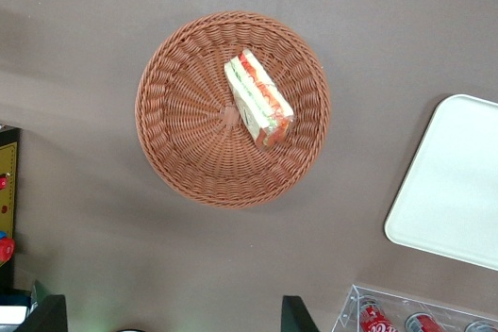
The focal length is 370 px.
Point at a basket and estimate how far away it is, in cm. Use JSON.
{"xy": [184, 132], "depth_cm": 60.4}
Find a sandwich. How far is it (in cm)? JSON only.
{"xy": [258, 99], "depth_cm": 49.8}
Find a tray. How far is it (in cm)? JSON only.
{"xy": [457, 190], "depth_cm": 61.4}
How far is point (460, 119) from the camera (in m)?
0.580
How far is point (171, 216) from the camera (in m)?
0.666
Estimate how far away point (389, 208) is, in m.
0.635
